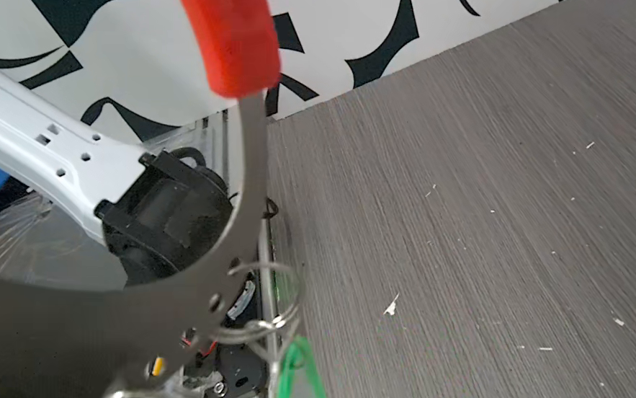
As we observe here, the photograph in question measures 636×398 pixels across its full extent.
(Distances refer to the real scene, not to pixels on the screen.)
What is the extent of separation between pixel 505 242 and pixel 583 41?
296mm

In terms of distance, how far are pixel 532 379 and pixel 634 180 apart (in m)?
0.199

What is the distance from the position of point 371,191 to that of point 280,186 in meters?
0.114

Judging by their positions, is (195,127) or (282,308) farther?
(195,127)

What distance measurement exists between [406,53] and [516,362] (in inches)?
18.87

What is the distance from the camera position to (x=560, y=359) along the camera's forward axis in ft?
1.101

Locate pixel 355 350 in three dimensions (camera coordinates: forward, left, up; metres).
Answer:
(0.407, -0.034, -0.115)

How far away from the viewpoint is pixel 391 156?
1.759 ft

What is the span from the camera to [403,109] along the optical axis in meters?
0.580

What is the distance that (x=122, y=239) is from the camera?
0.381 m

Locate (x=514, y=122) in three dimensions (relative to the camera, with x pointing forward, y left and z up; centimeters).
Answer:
(49.7, -21.4, 7.7)

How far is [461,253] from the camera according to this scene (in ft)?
1.388

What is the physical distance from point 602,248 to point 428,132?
228mm

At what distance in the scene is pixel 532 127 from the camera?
1.584 ft

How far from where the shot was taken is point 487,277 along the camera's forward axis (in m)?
0.398

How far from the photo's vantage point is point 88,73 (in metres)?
0.669

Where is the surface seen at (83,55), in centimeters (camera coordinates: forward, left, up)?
(65.4, 28.7, 17.1)

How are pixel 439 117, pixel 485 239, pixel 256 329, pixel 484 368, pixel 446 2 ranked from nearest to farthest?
pixel 484 368 → pixel 485 239 → pixel 256 329 → pixel 439 117 → pixel 446 2

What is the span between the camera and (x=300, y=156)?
59.4 centimetres

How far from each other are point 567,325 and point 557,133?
0.661 ft

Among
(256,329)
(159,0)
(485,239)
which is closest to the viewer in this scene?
(485,239)

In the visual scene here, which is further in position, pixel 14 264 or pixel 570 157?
pixel 14 264

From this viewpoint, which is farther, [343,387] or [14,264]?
[14,264]
